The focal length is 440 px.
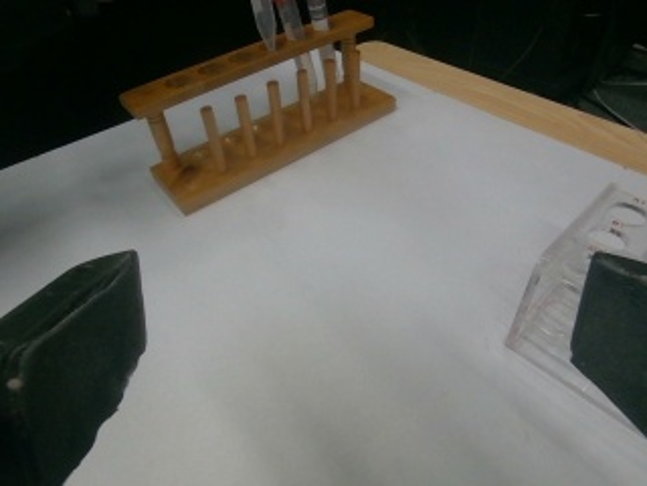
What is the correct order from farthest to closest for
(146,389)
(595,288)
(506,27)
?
(506,27)
(146,389)
(595,288)

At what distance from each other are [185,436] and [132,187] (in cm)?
24.5

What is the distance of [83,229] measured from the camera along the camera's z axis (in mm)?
356

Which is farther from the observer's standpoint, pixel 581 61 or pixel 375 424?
pixel 581 61

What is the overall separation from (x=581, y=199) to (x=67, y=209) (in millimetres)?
422

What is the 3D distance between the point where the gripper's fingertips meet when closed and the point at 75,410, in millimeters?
67

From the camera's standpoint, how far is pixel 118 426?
0.774 feet

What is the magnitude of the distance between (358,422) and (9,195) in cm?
37.9

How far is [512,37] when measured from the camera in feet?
4.473

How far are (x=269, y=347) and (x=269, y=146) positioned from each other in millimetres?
197

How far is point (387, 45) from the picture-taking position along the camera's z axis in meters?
0.625

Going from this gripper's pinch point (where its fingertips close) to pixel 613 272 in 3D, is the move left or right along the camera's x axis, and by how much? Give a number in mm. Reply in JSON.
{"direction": "right", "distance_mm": 45}

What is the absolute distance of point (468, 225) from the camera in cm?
32.7

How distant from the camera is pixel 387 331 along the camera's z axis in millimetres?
269

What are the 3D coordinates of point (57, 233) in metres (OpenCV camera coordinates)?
(-0.219, -0.007, 0.355)

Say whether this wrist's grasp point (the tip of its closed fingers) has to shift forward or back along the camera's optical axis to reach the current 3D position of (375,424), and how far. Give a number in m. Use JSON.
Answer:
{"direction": "forward", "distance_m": 0.116}

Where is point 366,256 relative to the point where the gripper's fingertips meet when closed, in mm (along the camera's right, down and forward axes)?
(25, 3, 201)

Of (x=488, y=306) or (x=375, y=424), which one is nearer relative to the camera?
(x=375, y=424)

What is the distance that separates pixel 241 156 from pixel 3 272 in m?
0.207

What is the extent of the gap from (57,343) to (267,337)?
0.707 feet

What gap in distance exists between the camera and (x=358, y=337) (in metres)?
0.267

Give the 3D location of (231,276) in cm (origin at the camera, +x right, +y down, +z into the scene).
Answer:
(-6.5, 2.4, 30.9)

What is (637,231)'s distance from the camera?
21.5 cm

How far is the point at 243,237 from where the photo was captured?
336mm

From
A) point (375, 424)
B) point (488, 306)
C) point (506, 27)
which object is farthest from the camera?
point (506, 27)

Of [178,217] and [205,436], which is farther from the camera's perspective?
[178,217]

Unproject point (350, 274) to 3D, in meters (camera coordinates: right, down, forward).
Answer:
(0.019, 0.022, 0.303)
